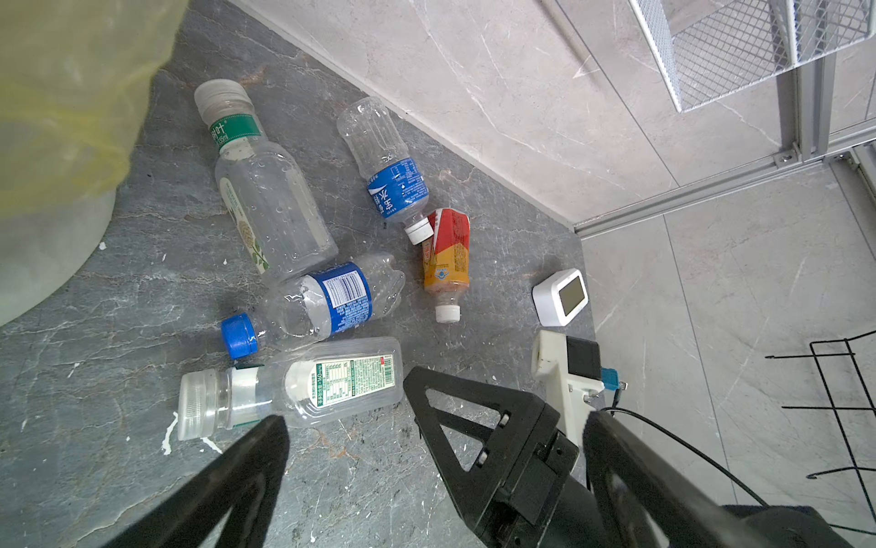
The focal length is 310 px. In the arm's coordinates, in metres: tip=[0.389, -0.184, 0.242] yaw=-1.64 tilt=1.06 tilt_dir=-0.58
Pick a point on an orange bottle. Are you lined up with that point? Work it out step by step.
Orange bottle: pixel (445, 248)
Going straight down, the gripper lands at: (252, 415)
Error right in the picture ≈ 0.167 m
Error up in the picture ≈ 0.171 m
Picture right, in the arm's axes = (cos(yaw), sin(yaw)) = (cos(-1.64), sin(-1.64)) = (-0.069, -0.998)
Picture up, in the arm's axes = (-sin(yaw), cos(yaw)) = (0.998, -0.069)
Move = error right · picture right + error up · picture up = 0.167 · (-0.069, -0.998) + 0.171 · (0.998, -0.069) = (0.159, -0.178) m
New position = tip + move = (0.389, -0.184) + (0.159, -0.178) = (0.548, -0.362) m
Length of the move = √(0.159² + (-0.178)²) = 0.239 m
Lined up (within 0.02 m)? 0.239 ≥ 0.02, so no
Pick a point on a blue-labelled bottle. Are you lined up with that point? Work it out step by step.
Blue-labelled bottle: pixel (320, 303)
Going straight down, the gripper lands at: (252, 415)
Error right in the picture ≈ 0.022 m
Error up in the picture ≈ 0.080 m
Picture right, in the arm's axes = (cos(yaw), sin(yaw)) = (cos(-1.64), sin(-1.64)) = (-0.069, -0.998)
Picture up, in the arm's axes = (-sin(yaw), cos(yaw)) = (0.998, -0.069)
Move = error right · picture right + error up · picture up = 0.022 · (-0.069, -0.998) + 0.080 · (0.998, -0.069) = (0.078, -0.027) m
New position = tip + move = (0.389, -0.184) + (0.078, -0.027) = (0.467, -0.211) m
Length of the move = √(0.078² + (-0.027)²) = 0.083 m
Lined up (within 0.02 m)? 0.083 ≥ 0.02, so no
